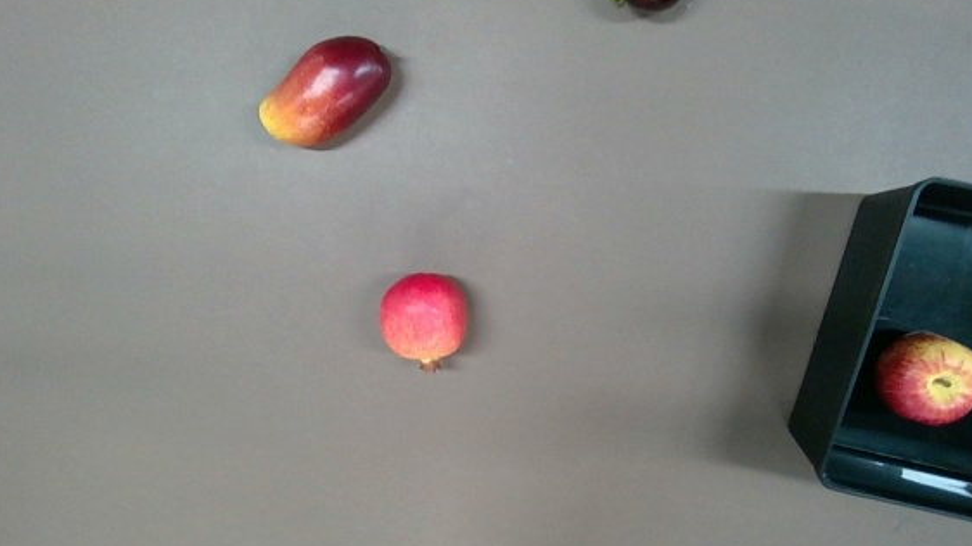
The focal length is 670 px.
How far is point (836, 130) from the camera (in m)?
0.560
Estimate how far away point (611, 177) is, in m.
0.589
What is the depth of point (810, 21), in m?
0.545
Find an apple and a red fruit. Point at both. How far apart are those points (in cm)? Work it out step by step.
Apple: pixel (931, 377), depth ≈ 52.5 cm
Red fruit: pixel (422, 311), depth ≈ 56.6 cm
Offset in the image plane ≈ 40.8 cm
Depth offset = 56.6 - 52.5 = 4.1 cm
Total distance = √(offset in the image plane² + depth offset²) = √(40.8² + 4.1²) = 41.0 cm
